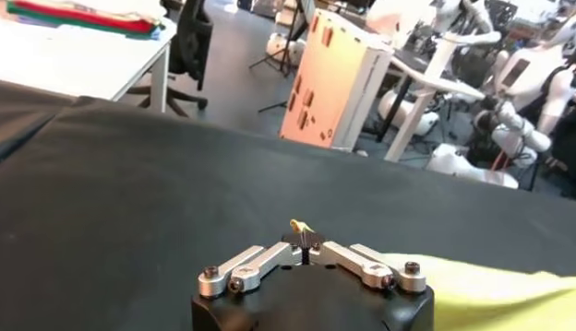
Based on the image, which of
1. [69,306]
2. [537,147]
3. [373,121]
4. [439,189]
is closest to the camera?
[69,306]

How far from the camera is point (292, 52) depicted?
3417mm

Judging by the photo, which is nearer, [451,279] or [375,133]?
[451,279]

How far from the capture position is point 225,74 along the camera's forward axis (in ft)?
9.413

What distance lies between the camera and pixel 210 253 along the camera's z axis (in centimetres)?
30.5

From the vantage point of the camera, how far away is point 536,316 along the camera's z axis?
0.792 feet

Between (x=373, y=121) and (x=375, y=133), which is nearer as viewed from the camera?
(x=375, y=133)

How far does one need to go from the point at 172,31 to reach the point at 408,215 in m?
0.810

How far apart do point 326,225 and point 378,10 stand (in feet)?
8.751

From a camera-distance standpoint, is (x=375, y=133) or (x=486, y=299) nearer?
(x=486, y=299)

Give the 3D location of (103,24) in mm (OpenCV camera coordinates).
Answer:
(-415, -318, 680)

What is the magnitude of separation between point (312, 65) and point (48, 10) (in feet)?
3.660

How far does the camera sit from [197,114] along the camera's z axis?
2.117 metres

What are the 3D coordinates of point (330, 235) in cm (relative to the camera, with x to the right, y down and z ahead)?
(5.3, 8.6, 37.4)

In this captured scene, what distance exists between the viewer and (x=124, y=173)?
1.172 feet

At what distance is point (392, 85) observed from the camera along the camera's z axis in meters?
3.728

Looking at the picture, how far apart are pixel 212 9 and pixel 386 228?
17.198ft

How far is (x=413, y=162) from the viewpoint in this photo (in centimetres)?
247.1

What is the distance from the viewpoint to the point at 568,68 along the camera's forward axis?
1.588m

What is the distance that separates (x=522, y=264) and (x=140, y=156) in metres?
0.556

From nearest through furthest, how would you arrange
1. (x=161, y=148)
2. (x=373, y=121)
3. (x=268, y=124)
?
1. (x=161, y=148)
2. (x=268, y=124)
3. (x=373, y=121)

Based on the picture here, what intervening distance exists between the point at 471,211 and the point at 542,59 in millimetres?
1733

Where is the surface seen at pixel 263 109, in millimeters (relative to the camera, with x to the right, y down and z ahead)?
(-199, -457, 2474)
